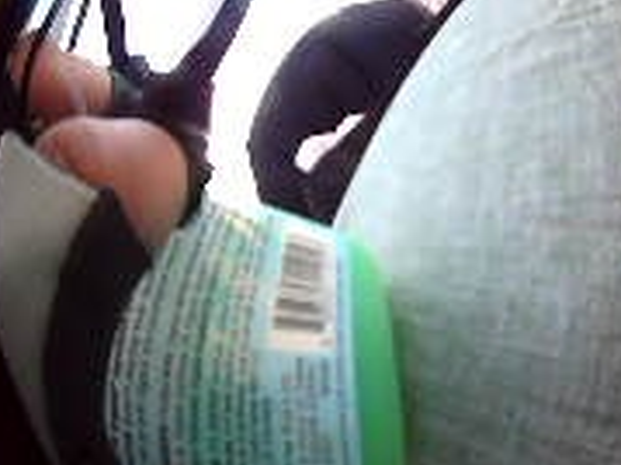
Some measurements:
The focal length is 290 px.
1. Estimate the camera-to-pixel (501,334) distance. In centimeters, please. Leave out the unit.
6.4
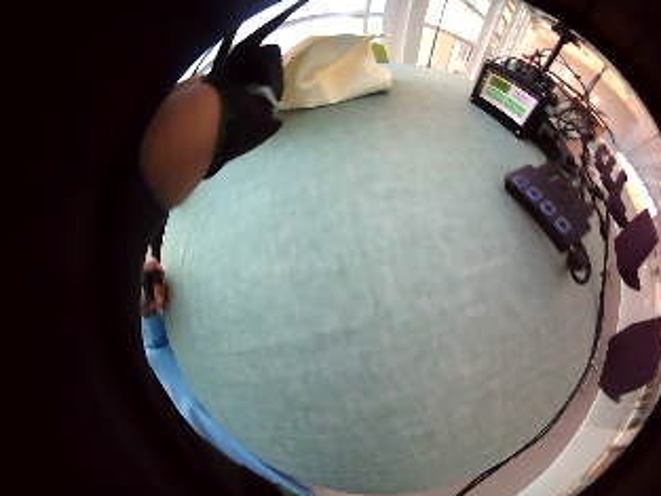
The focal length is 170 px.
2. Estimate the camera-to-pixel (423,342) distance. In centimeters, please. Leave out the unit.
8.6
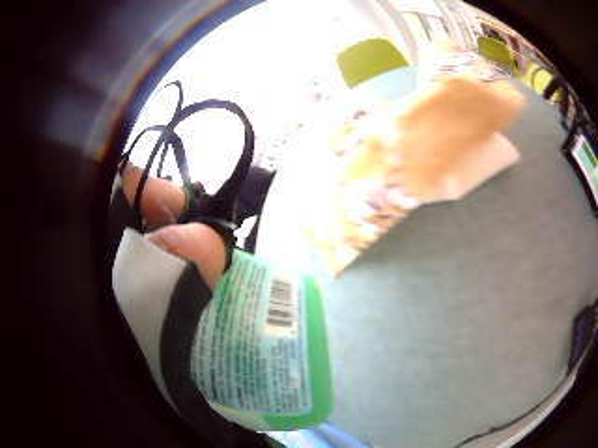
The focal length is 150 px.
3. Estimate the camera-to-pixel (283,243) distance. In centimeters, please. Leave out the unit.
25.4
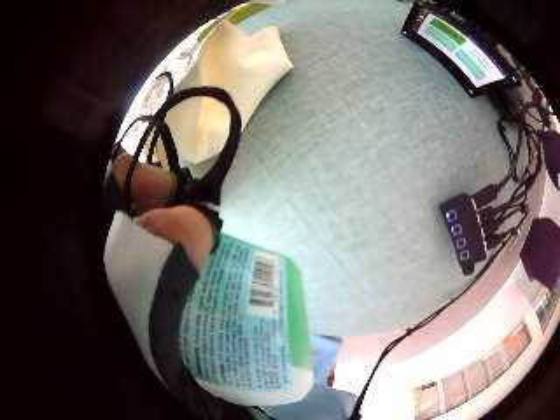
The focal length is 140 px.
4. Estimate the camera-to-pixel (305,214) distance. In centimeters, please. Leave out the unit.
16.4
